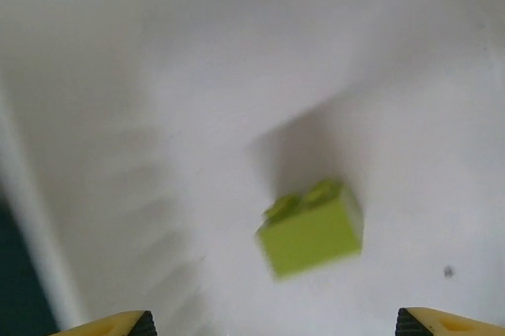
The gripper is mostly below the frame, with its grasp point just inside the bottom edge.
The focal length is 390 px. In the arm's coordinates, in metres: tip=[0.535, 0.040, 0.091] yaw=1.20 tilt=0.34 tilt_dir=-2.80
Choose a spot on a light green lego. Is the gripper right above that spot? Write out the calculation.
Light green lego: at (314, 229)
Spot straight below the gripper: (300, 266)
Gap right in the image ≈ 0.004 m
Gap up in the image ≈ 0.014 m
Image right, in the arm's axes = (cos(yaw), sin(yaw)) = (cos(1.20), sin(1.20)) = (0.362, 0.932)
Image up, in the arm's axes = (-sin(yaw), cos(yaw)) = (-0.932, 0.362)
Move = gap right × image right + gap up × image up = 0.004 × (0.362, 0.932) + 0.014 × (-0.932, 0.362) = (-0.012, 0.009) m
Goal = tip + move = (0.535, 0.040) + (-0.012, 0.009) = (0.523, 0.049) m
Length of the move = √((-0.012)² + 0.009²) = 0.015 m
Lined up (within 0.02 m)? 0.015 < 0.02, so yes
